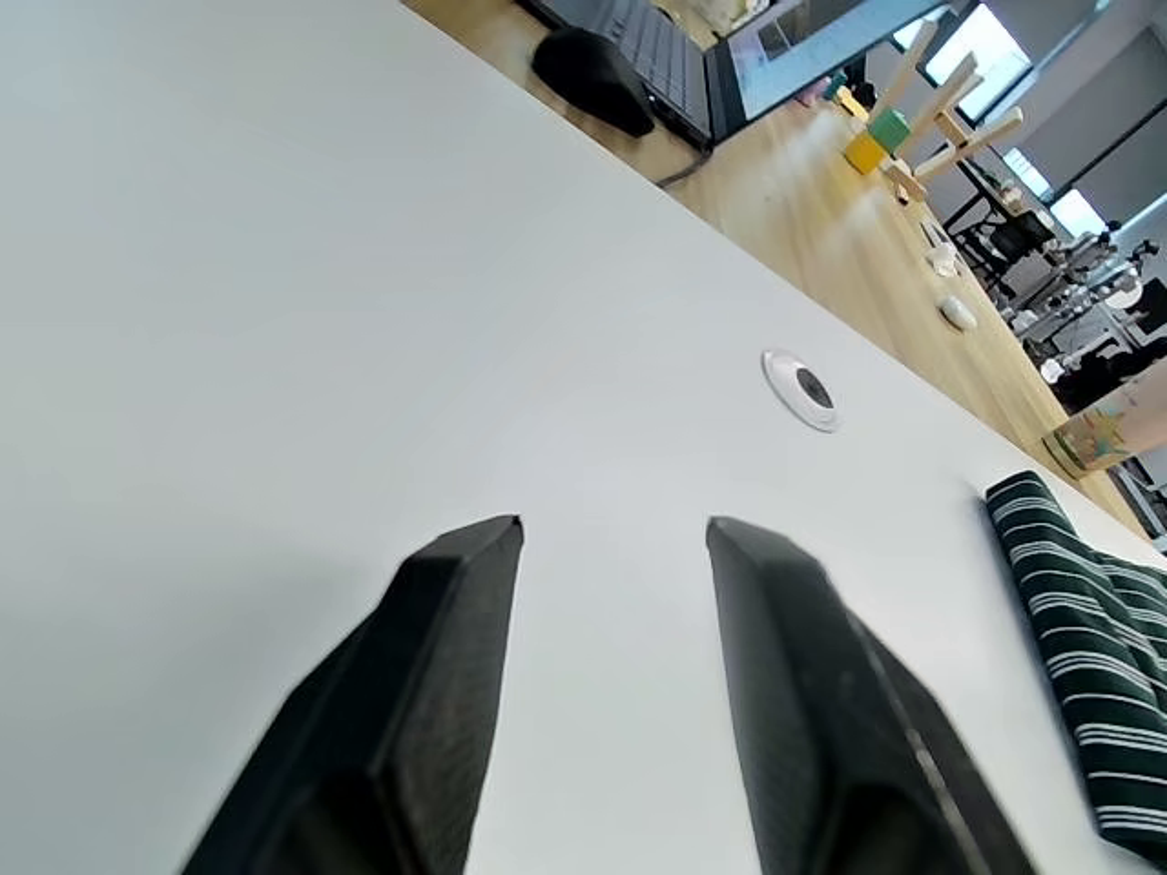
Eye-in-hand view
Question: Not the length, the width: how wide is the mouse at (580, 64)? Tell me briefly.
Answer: The mouse at (580, 64) measures 48 mm across.

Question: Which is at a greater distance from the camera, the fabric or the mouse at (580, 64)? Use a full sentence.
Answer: Of the fabric and the mouse at (580, 64), the one sitting further away is the mouse.

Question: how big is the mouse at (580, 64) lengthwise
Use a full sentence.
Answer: Taking its longest dimension, the mouse at (580, 64) measures about 85 mm.

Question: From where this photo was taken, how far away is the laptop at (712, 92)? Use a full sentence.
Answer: The image puts the laptop at (712, 92) at a depth of 556 mm.

